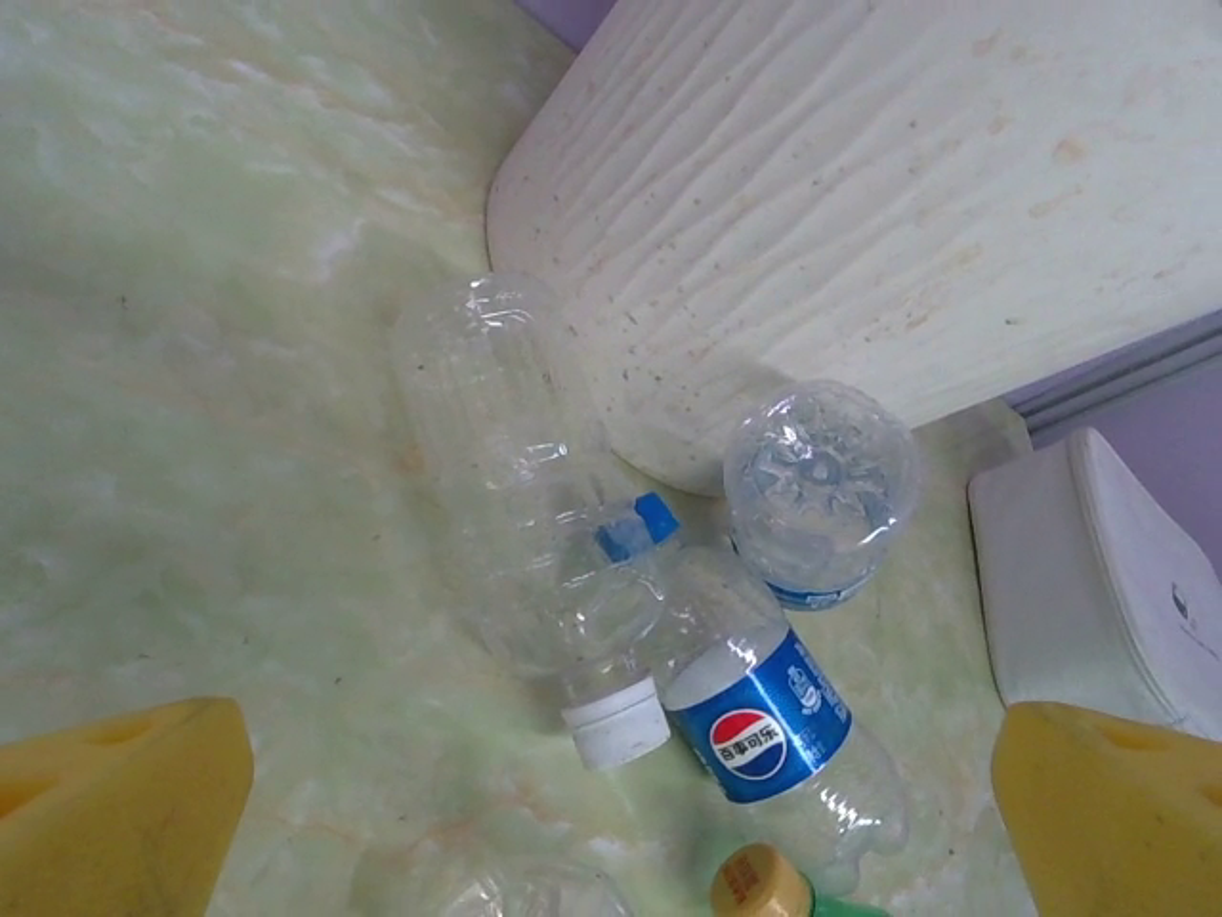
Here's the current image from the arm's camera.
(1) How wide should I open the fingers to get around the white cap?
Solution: 20 millimeters.
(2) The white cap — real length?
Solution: 28 millimeters.
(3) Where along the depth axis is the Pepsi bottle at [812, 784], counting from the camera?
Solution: 259 millimeters.
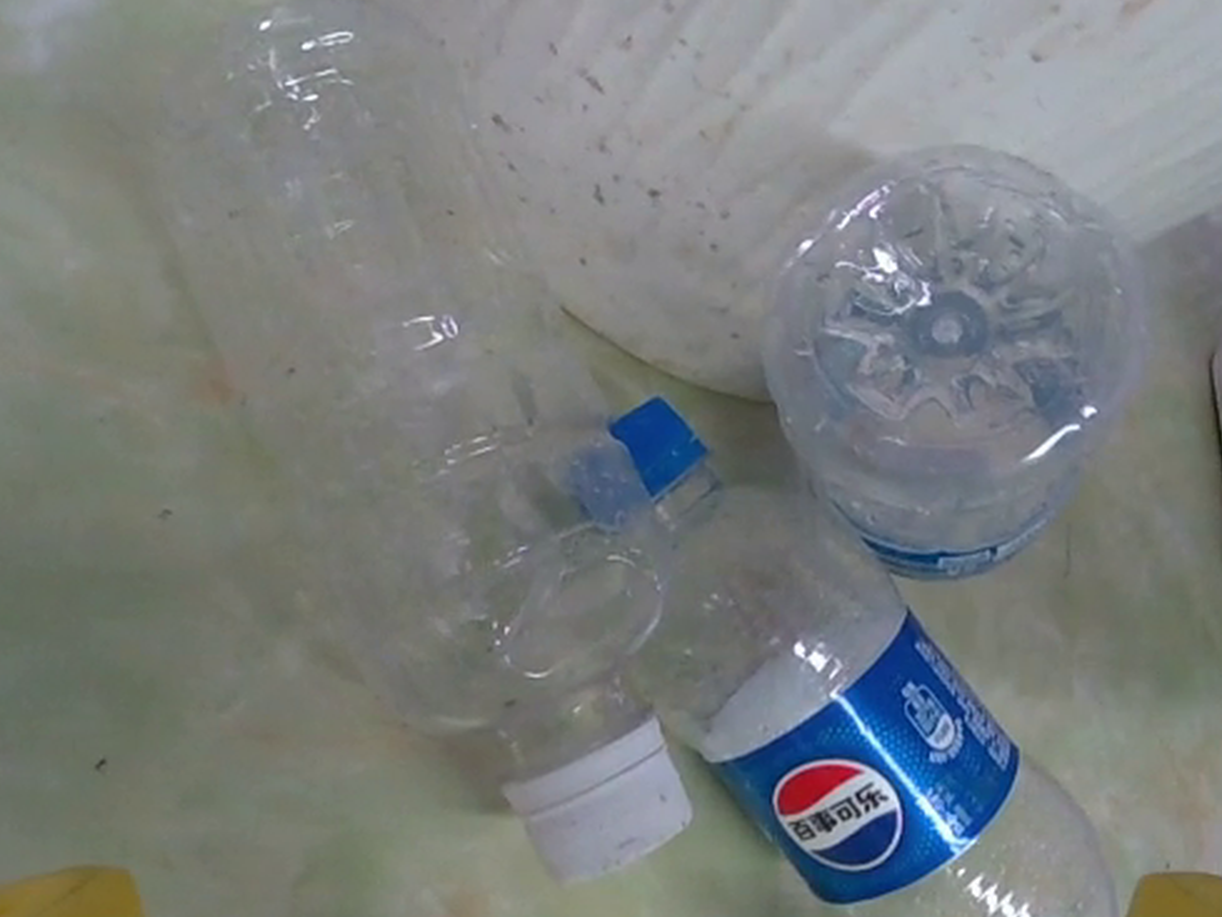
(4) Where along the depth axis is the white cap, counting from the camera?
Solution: 171 millimeters.
